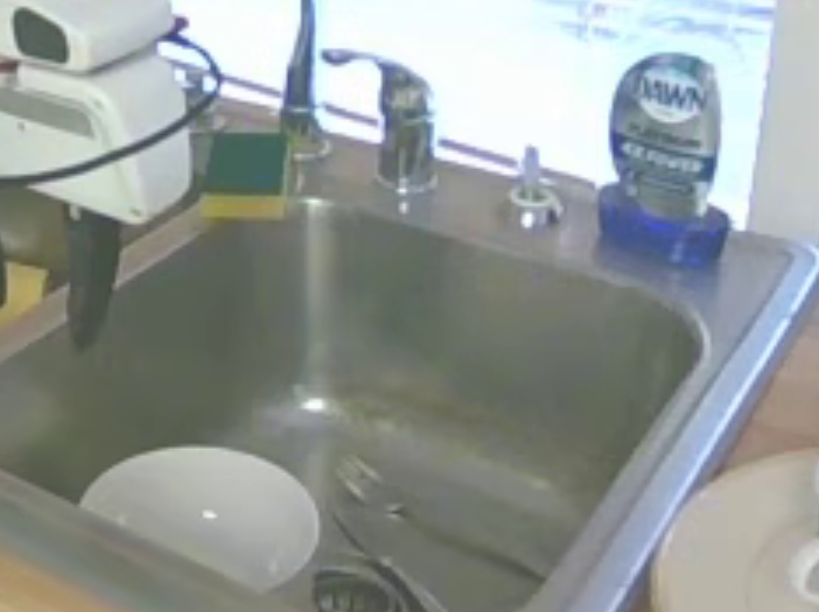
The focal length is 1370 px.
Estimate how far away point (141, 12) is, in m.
0.63
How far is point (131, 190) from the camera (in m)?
0.63
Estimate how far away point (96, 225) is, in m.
0.68
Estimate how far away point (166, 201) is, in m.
0.65
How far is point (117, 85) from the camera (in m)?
0.62
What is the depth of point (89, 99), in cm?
61.9
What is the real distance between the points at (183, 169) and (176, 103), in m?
0.03
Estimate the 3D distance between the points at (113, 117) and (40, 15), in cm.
5.6
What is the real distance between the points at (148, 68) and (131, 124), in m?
0.03
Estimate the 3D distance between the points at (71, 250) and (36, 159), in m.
0.05
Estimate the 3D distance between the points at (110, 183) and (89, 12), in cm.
8.1
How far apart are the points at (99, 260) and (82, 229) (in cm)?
2.1
